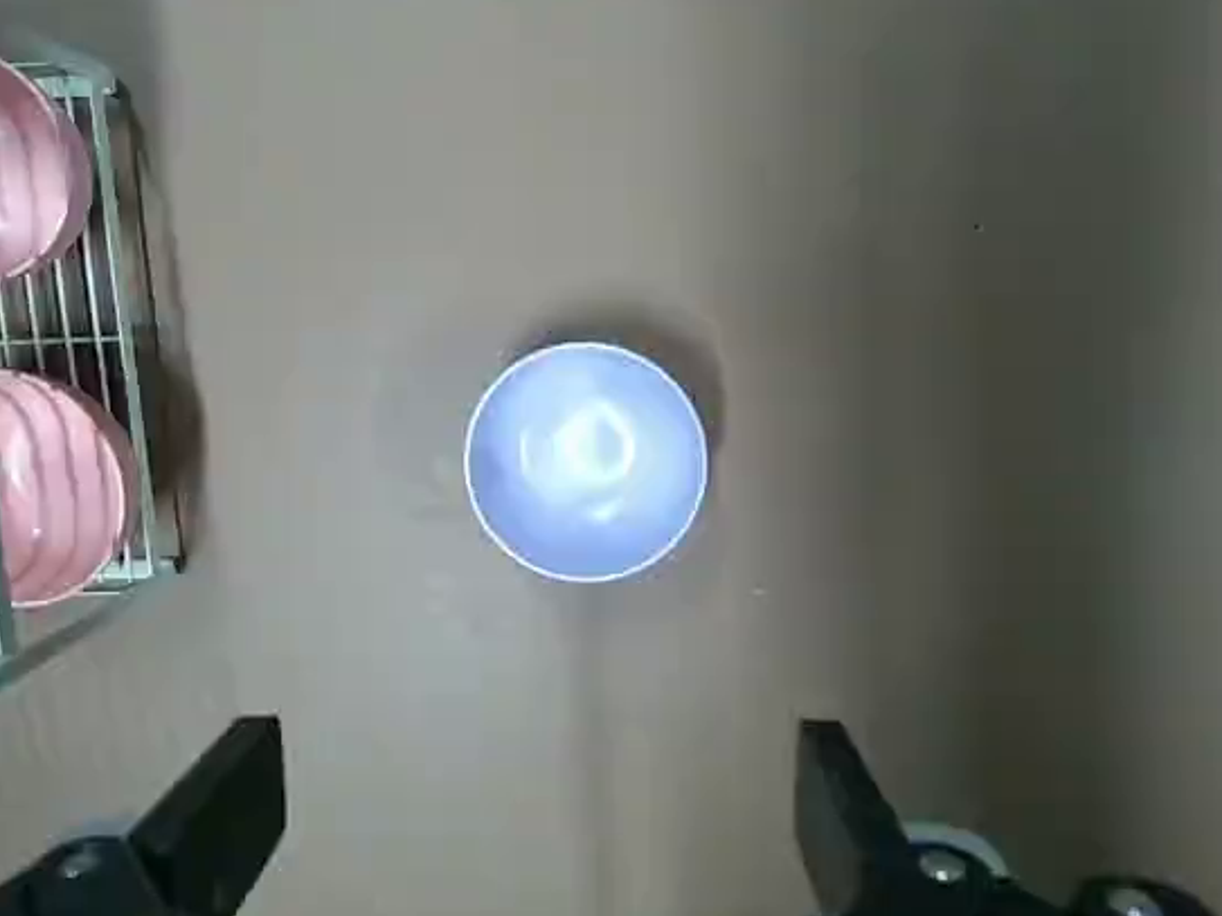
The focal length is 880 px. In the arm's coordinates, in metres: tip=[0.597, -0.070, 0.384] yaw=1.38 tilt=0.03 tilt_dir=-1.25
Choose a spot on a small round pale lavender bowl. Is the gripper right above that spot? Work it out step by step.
Small round pale lavender bowl: at (588, 462)
Going straight down, the gripper lands at: (602, 451)
Error right in the picture ≈ -0.009 m
Error up in the picture ≈ -0.007 m
Picture right, in the arm's axes = (cos(yaw), sin(yaw)) = (cos(1.38), sin(1.38)) = (0.190, 0.982)
Picture up, in the arm's axes = (-sin(yaw), cos(yaw)) = (-0.982, 0.190)
Move = error right × picture right + error up × picture up = -0.009 × (0.190, 0.982) + (-0.007) × (-0.982, 0.190) = (0.005, -0.010) m
Target = tip + move = (0.597, -0.070) + (0.005, -0.010) = (0.602, -0.080) m
Length of the move = √(0.005² + (-0.010)²) = 0.011 m
Lined up (within 0.02 m)? 0.011 < 0.02, so yes
